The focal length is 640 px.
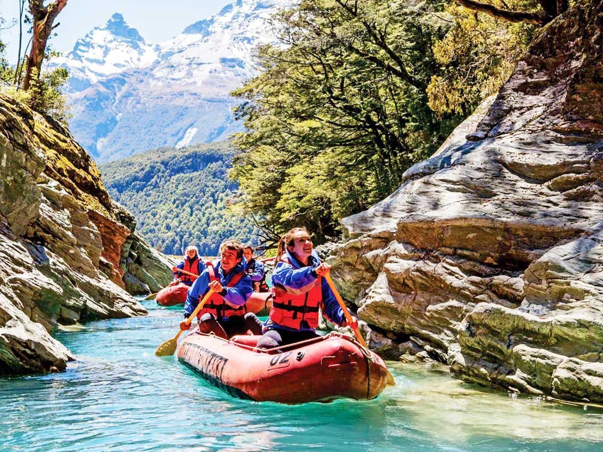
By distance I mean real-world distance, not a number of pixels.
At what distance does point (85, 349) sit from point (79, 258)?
472 centimetres

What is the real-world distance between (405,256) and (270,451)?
557 centimetres

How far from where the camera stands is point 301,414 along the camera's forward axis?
261 inches

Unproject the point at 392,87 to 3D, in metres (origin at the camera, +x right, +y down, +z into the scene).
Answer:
(3.09, -4.74, 21.77)

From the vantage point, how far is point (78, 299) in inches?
571

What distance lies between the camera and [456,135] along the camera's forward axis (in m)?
12.7

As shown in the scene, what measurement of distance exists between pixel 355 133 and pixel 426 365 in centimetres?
1493

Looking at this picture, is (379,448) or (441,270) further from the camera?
(441,270)

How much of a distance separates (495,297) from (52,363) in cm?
609

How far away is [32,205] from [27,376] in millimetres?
5692

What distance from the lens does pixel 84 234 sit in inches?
678

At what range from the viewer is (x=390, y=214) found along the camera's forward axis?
11412mm

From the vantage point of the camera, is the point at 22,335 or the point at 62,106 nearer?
the point at 22,335

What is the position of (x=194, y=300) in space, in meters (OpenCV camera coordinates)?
(-1.78, 1.24, 10.58)

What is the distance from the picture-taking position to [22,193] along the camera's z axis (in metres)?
12.7

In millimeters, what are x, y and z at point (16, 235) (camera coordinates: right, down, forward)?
(-5423, 182, 12120)

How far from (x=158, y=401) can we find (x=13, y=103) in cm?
1259

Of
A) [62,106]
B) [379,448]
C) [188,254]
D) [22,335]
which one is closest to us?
[379,448]

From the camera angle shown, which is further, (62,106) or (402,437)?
(62,106)

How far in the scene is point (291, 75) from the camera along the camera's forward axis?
26871 mm

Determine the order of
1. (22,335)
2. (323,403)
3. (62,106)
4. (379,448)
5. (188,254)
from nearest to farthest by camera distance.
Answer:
(379,448), (323,403), (22,335), (188,254), (62,106)

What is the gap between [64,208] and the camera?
16624 millimetres

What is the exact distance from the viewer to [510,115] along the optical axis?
11.1 metres
